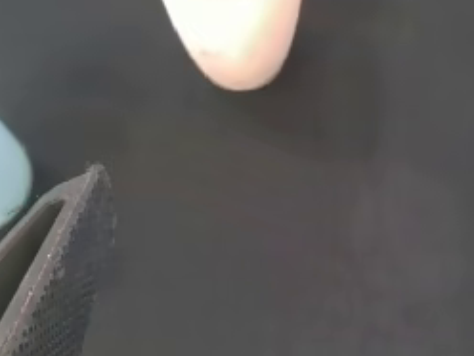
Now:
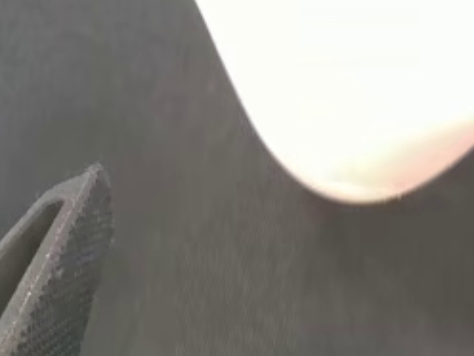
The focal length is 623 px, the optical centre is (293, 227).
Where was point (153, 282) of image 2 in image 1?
[140, 139]
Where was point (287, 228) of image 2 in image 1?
[210, 104]
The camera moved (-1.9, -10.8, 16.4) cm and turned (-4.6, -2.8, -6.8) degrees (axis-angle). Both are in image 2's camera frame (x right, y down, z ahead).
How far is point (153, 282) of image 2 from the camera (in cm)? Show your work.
Same point in image 1: (140, 139)
Lens distortion: small
With the camera's turn undone = (140, 139) rotated by (4.6, 2.8, 6.8) degrees = (184, 73)
Shift in y = 73 - 282 = -209 px
Pixels from centre = 73 - 227 = -154 px
Depth = (focal length × move down - pixels from centre × move ahead) / shift = (623 × (-10.8) - (-154) × 16.4) / (-209) = (-6728.4 - (-2525.6)) / (-209) = -4202.8 / (-209) = 20.1 cm
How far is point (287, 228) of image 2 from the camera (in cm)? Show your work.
Same point in image 1: (210, 104)
Lens distortion: small
With the camera's turn undone = (210, 104) rotated by (4.6, 2.8, 6.8) degrees = (258, 45)
Shift in y = 45 - 228 = -183 px
Pixels from centre = 45 - 227 = -182 px
Depth = (focal length × move down - pixels from centre × move ahead) / shift = (623 × (-10.8) - (-182) × 16.4) / (-183) = (-6728.4 - (-2984.8)) / (-183) = -3743.6 / (-183) = 20.5 cm
